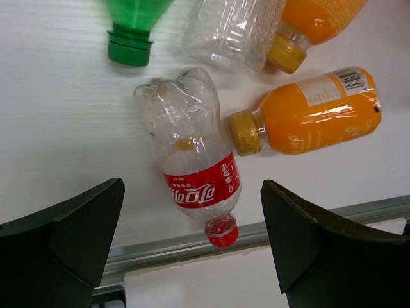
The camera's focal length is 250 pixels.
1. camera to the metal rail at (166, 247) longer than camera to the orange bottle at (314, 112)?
Yes
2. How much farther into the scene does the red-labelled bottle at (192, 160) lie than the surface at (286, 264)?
Approx. 7.3 cm
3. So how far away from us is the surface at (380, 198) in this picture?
Approx. 35.0 cm
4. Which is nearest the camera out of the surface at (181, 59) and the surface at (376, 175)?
The surface at (181, 59)
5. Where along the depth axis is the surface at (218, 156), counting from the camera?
Approx. 18.5 cm
